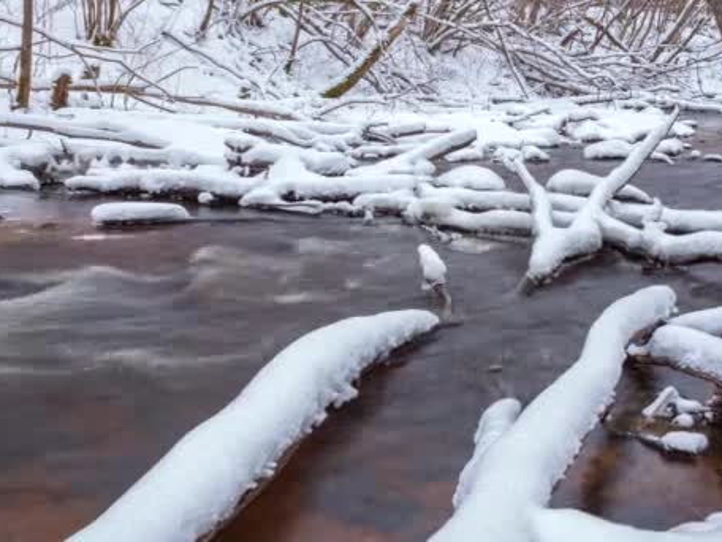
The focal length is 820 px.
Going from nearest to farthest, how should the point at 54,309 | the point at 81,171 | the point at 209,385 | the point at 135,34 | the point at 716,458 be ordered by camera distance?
1. the point at 716,458
2. the point at 209,385
3. the point at 54,309
4. the point at 81,171
5. the point at 135,34

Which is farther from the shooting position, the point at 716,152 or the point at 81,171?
the point at 716,152

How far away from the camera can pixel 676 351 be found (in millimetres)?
2714

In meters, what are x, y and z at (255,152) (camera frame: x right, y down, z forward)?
(-0.80, -0.90, 6.33)

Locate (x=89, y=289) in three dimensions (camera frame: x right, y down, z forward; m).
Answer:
(-1.35, 0.09, 4.17)

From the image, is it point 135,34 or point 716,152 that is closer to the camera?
point 716,152

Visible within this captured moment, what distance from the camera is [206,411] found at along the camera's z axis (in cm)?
284

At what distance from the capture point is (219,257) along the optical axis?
4.76 meters

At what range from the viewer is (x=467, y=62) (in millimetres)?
14815

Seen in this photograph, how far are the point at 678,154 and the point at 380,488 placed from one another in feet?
24.0

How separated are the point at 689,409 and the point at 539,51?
10546 millimetres

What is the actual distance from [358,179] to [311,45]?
8.56 meters

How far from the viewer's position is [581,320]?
3.82 m

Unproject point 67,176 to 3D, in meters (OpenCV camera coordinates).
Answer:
(-2.29, -0.73, 6.54)

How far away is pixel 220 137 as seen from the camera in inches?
283

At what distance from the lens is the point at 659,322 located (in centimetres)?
305

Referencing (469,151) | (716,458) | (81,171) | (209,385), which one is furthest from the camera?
(469,151)

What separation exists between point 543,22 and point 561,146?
589 cm

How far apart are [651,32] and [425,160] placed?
48.9 feet

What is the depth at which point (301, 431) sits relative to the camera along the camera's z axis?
2292mm

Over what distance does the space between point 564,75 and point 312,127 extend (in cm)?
633

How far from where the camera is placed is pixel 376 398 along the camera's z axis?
9.54ft

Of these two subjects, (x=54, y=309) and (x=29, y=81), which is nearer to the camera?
(x=54, y=309)
